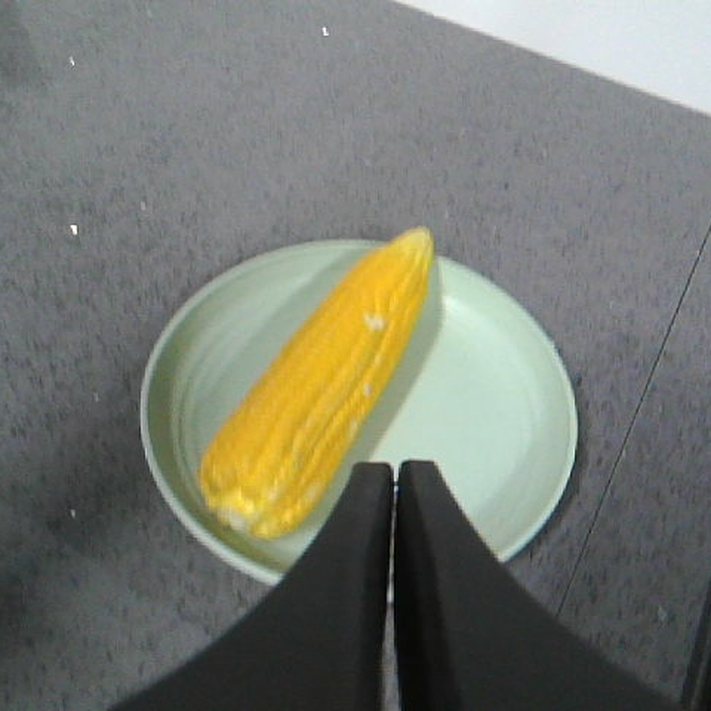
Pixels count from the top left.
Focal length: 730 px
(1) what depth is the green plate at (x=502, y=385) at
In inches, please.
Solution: 14.4 in
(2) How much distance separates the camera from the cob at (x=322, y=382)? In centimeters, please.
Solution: 30.9 cm
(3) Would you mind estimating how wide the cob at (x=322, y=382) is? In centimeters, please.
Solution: 4.7 cm
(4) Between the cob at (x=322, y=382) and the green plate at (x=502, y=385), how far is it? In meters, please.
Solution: 0.102 m
